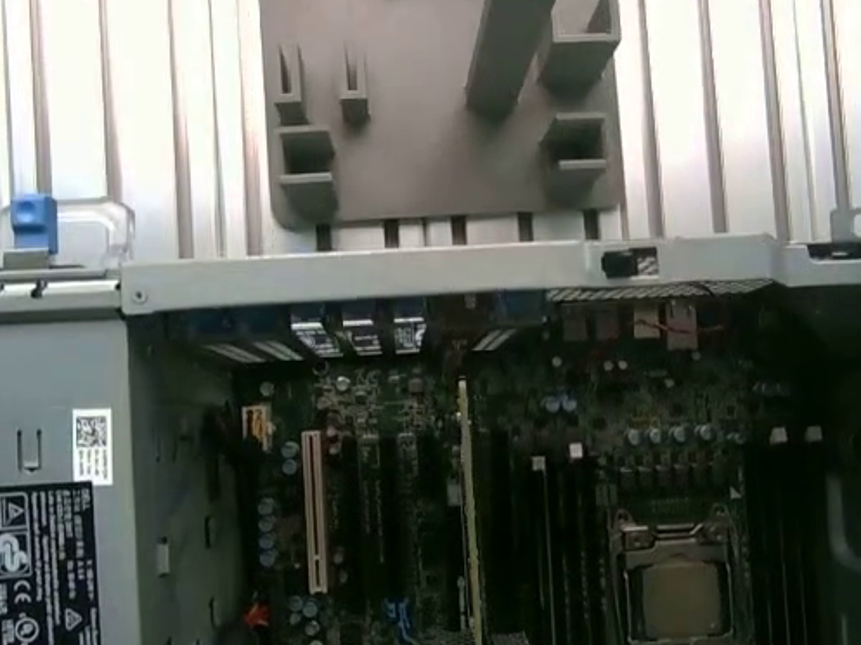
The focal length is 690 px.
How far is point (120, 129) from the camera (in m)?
0.40
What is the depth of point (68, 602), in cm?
22.8
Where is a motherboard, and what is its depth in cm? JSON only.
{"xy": [634, 517], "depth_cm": 38.4}
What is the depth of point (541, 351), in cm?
38.5
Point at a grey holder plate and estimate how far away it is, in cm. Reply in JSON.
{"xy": [376, 139], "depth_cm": 39.7}
